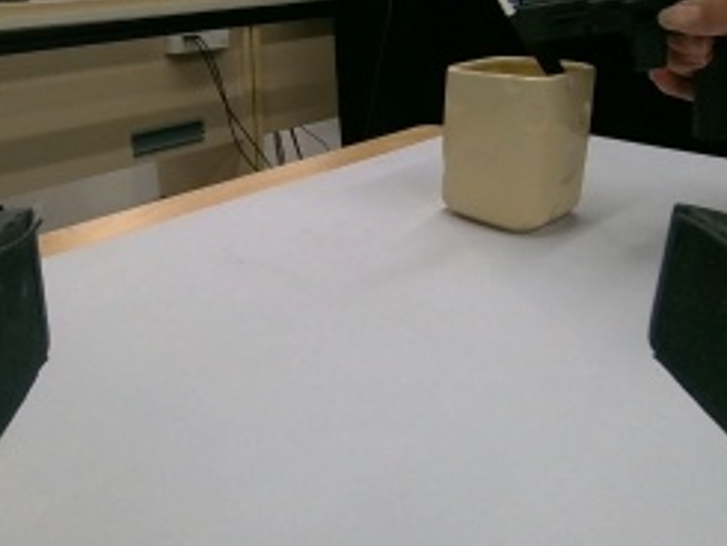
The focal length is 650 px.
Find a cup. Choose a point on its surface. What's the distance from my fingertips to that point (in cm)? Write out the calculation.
Where the fingertips would meet: pixel (331, 235), depth ≈ 11.4 cm
Cup: pixel (517, 108), depth ≈ 41.9 cm
Forward = object depth − fingertip depth = 41.9 − 11.4 = 30.5 cm
Right of the fingertips ≈ 14.7 cm
Down from the fingertips ≈ -6.3 cm
Straight-line distance = √(forward² + right² + down²) = √(30.5² + 14.7² + (-6.3)²) = 34.4 cm
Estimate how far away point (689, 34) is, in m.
0.377
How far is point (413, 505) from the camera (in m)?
0.232
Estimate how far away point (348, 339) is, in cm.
33.8
